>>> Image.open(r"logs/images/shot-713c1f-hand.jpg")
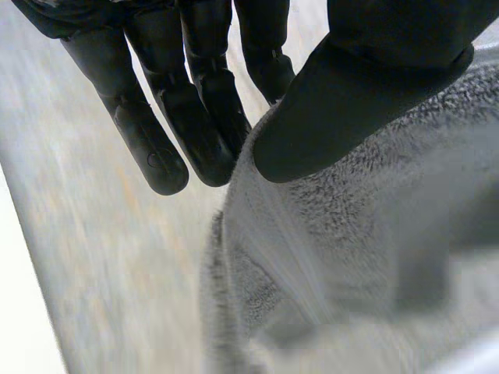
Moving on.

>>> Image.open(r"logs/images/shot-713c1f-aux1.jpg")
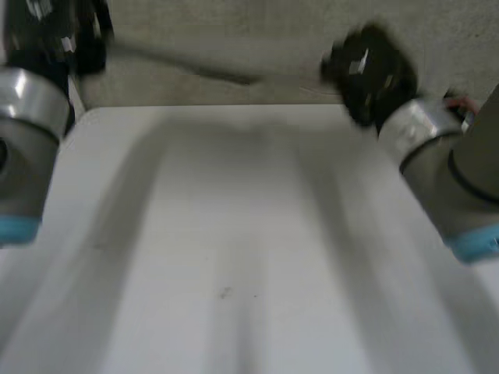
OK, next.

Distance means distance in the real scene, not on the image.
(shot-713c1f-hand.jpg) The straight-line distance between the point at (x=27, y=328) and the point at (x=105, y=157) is 34.1cm.
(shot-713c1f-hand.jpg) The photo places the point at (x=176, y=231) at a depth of 62.6cm.
